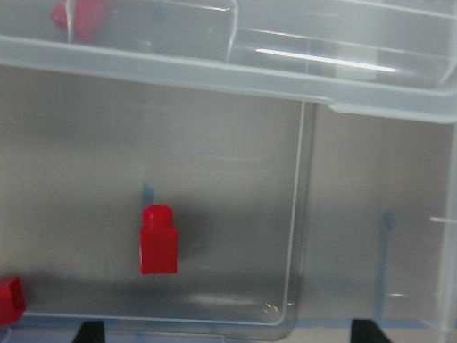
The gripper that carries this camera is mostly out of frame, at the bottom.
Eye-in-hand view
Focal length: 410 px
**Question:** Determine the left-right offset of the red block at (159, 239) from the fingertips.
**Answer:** That's 4.5 cm left.

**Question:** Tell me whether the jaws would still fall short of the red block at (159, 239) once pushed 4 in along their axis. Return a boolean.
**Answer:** true

